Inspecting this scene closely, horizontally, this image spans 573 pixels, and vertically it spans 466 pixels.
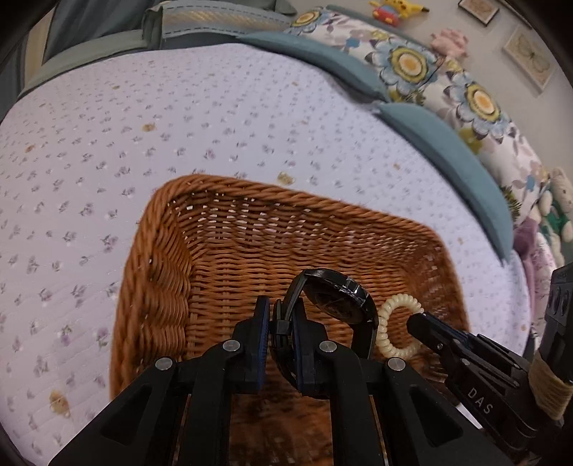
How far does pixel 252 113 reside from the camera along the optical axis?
0.326 m

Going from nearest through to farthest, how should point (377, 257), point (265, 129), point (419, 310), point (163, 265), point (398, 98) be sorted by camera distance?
point (163, 265) → point (419, 310) → point (377, 257) → point (265, 129) → point (398, 98)

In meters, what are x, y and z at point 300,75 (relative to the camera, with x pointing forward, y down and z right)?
(0.516, -0.504, 0.055)

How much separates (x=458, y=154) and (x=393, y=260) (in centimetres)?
55.2

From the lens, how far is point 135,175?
193 millimetres

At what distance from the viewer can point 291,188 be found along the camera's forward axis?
25.5cm

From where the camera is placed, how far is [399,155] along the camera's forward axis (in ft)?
1.487

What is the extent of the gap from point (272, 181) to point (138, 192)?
151 mm

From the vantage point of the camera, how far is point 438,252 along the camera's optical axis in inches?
8.06

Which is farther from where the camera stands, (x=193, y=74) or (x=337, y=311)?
(x=193, y=74)

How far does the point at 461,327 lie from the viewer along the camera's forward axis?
160 millimetres

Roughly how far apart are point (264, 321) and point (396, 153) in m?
0.527

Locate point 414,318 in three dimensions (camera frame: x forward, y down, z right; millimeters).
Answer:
(147, 59, 106)

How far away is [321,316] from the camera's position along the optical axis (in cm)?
17.1

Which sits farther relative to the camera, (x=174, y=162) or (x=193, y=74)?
(x=193, y=74)

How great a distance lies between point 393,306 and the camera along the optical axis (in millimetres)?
150

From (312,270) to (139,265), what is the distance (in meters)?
0.093
